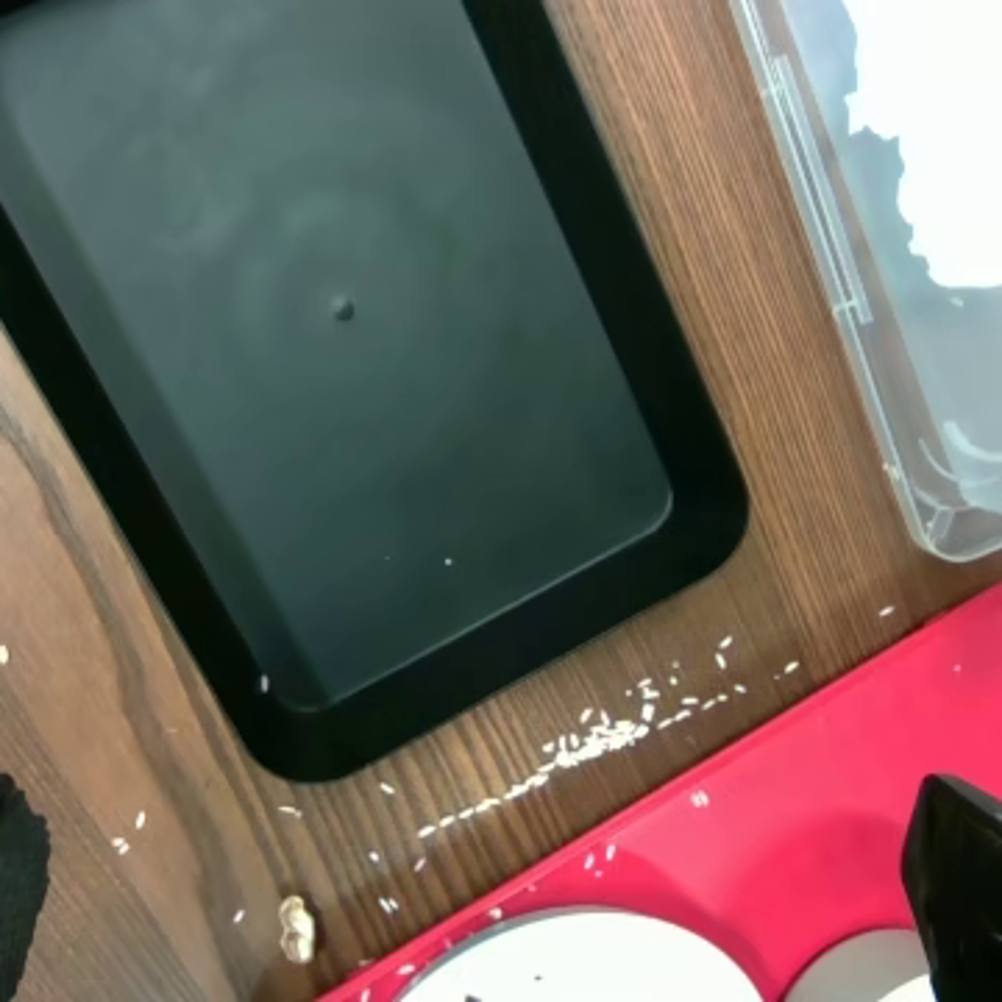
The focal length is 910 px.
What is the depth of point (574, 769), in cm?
35.3
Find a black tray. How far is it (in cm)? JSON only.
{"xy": [279, 196], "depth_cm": 30.3}
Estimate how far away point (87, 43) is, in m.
0.28
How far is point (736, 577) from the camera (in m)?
0.36
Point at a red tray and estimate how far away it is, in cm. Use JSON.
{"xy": [755, 858], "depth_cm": 37.4}
